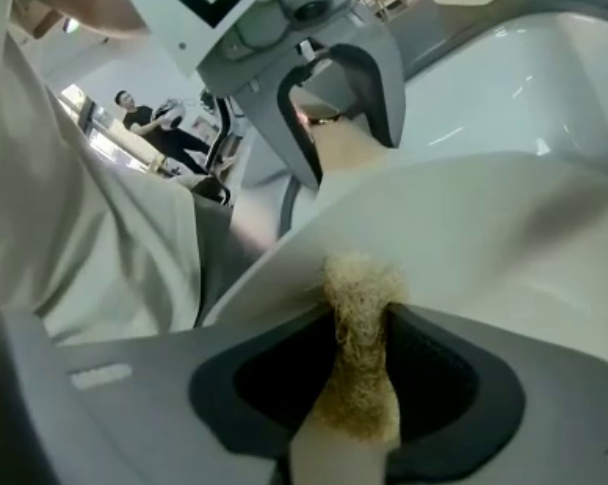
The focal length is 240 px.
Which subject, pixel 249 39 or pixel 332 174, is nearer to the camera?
pixel 249 39

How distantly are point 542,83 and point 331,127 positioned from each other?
187 mm

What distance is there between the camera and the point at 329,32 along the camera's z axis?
9.9cm

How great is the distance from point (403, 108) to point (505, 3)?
0.16 m

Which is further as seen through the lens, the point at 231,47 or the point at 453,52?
the point at 453,52

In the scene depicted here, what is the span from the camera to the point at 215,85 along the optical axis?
11.6cm

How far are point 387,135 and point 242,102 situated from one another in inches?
4.01

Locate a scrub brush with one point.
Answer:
[336, 481]

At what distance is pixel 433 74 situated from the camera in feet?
0.49

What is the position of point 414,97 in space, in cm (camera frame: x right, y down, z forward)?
(9.1, -12.3, 16.1)

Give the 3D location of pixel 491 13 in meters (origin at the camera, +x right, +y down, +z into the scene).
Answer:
(0.154, -0.196, 0.100)

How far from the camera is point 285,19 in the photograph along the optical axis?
3.47 inches

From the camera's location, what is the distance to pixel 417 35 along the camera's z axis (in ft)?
0.55

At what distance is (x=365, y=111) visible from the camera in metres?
0.16

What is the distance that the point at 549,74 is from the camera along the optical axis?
9.2cm

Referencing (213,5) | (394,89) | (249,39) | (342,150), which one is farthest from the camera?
(342,150)

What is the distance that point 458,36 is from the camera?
127 mm

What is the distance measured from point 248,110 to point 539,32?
9.58 inches
